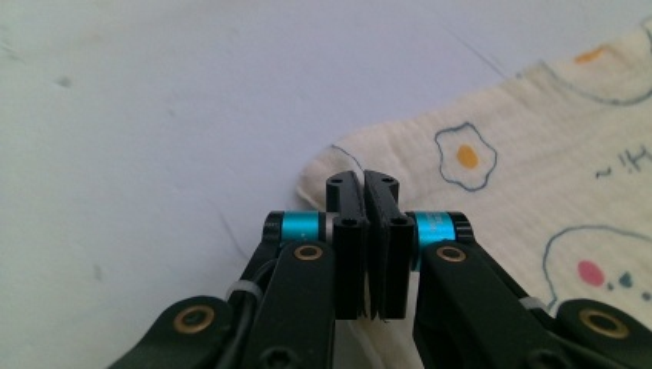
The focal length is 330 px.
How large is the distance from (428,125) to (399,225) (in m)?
0.082

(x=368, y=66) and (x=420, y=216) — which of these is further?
(x=368, y=66)

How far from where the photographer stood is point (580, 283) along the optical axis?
4.34 inches

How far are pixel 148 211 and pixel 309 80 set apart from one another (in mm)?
91

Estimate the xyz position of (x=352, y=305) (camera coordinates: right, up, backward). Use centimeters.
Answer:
(0.6, -2.9, -7.9)

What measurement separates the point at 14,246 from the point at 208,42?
0.123 metres

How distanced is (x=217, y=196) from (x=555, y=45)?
189mm

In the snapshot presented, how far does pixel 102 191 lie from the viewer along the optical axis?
5.00 inches

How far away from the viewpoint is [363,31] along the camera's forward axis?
18.1cm

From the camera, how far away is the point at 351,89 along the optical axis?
6.18 inches

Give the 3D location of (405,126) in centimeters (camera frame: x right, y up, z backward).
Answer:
(3.3, 2.4, -14.1)

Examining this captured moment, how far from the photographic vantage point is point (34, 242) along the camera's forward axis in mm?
116

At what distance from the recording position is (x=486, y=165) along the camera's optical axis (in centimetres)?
13.5

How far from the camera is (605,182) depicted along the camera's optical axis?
13.2 centimetres

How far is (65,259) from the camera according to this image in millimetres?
113

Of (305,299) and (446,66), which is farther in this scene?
(446,66)

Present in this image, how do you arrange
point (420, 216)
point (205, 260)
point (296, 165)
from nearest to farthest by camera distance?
point (420, 216) < point (205, 260) < point (296, 165)

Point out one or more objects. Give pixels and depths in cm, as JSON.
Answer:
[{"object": "cloth", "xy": [492, 200], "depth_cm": 12.7}]
